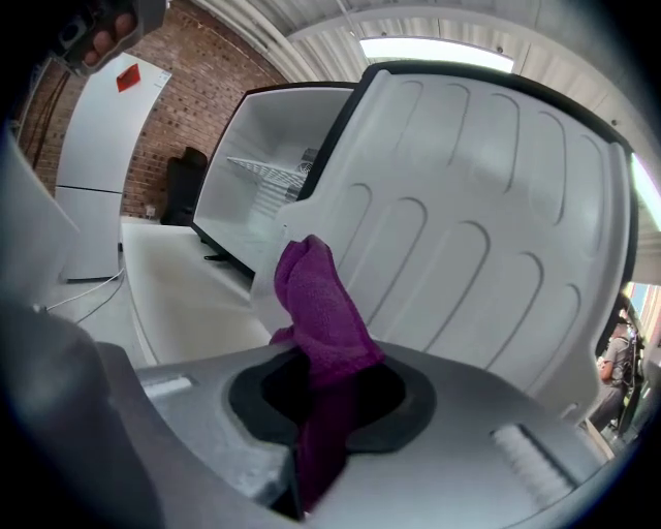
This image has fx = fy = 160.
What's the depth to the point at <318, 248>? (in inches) 4.4 inches
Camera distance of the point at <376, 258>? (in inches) 5.8 inches
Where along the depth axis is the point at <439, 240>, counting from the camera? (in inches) 4.7 inches
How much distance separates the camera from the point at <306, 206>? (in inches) 6.4 inches
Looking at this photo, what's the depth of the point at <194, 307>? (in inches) 7.5 inches
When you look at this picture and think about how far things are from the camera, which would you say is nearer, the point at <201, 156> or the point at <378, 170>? the point at <378, 170>
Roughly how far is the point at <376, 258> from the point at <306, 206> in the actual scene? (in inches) 3.6 inches
